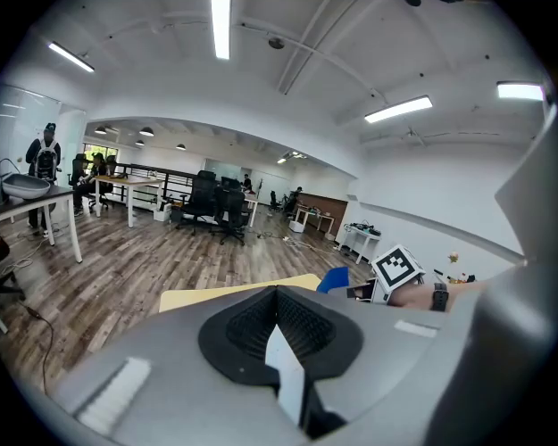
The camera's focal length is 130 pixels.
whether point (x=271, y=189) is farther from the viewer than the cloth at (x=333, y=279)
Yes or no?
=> yes
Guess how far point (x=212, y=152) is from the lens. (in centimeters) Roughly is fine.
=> 459 centimeters
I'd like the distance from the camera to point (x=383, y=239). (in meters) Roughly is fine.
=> 2.91 meters
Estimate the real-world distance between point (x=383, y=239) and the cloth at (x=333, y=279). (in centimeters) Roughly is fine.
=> 363 centimeters
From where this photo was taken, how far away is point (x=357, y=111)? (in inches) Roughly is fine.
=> 95 inches
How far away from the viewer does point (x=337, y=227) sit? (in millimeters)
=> 4646 millimeters
